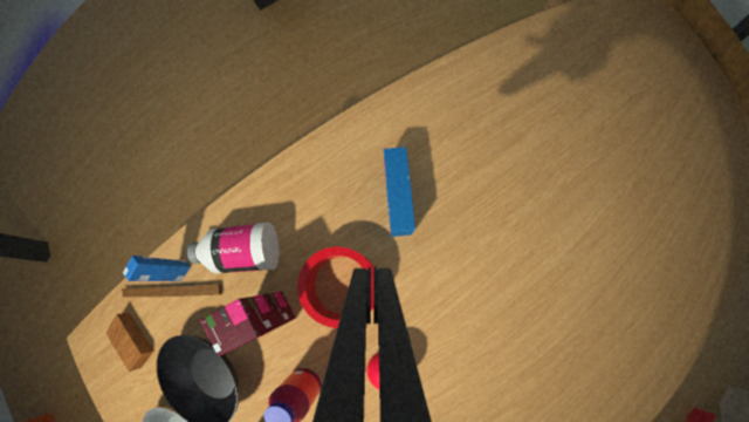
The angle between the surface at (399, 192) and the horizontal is 0 deg.
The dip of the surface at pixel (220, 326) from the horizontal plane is 0 deg.
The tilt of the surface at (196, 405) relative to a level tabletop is 56 deg.
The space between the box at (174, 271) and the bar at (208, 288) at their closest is 8mm.
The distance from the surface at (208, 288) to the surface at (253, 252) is 121mm.
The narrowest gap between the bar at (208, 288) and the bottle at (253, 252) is 22mm.
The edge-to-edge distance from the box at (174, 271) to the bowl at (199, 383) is 79mm.
